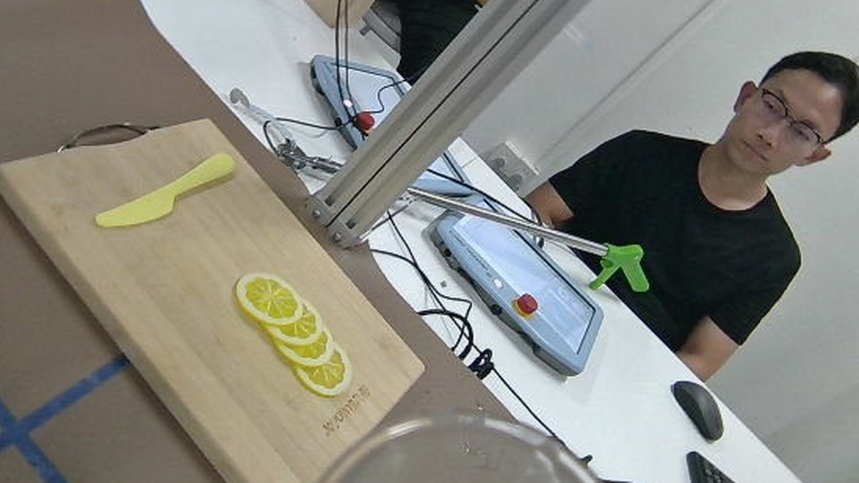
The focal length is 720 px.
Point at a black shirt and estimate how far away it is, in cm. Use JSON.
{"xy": [721, 265], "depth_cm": 144.1}
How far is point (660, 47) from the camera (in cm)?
238.1
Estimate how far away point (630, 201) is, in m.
1.50
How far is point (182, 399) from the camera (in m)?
0.50
